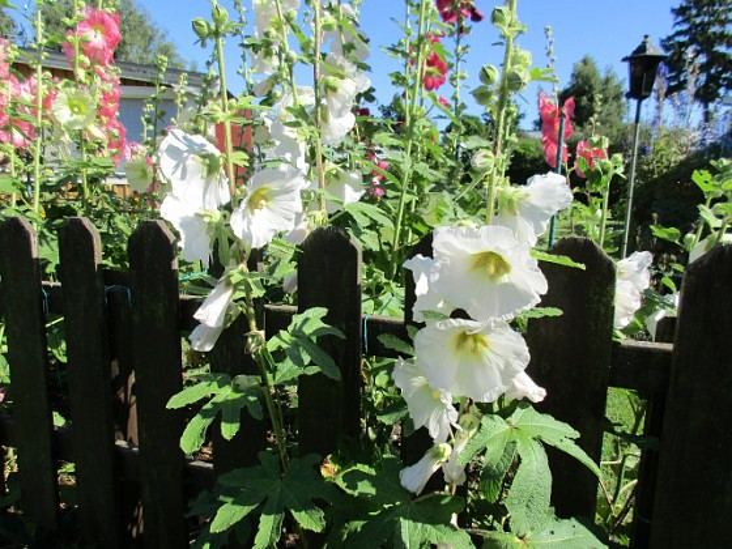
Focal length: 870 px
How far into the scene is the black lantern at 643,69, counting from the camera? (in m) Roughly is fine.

3.9

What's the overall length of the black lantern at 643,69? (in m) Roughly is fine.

0.3

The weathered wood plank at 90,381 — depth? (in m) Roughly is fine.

1.9

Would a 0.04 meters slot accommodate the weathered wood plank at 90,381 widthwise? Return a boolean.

false

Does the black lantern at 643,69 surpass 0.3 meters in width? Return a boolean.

false

